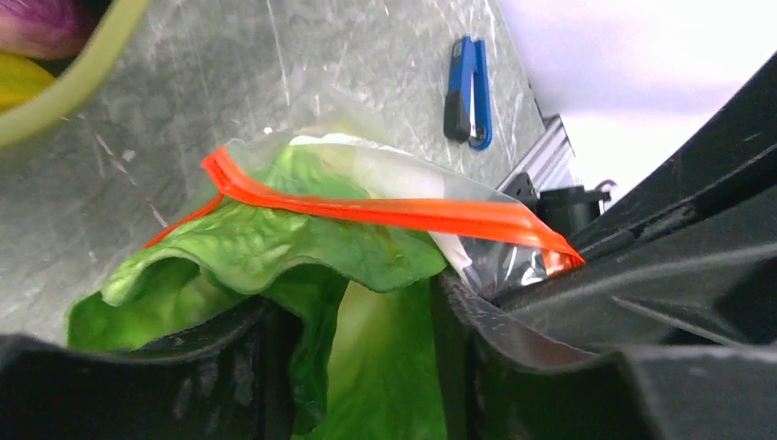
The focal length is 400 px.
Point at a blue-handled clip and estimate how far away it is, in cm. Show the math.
Location: (467, 92)
Edges: (468, 36), (468, 142)
Size in pixels = 142 - 36 = 106 px
Real size ≈ 14.7 cm
Distance = focal length × real size / size in pixels = 400 × 14.7 / 106 = 55.5 cm
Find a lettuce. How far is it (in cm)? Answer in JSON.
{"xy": [266, 247], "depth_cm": 11.3}
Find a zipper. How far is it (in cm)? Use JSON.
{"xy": [385, 213], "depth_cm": 11.4}
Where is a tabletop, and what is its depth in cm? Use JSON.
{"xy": [275, 73], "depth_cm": 36.2}
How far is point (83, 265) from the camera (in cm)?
25.9
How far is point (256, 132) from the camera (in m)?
0.346
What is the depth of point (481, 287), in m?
0.115
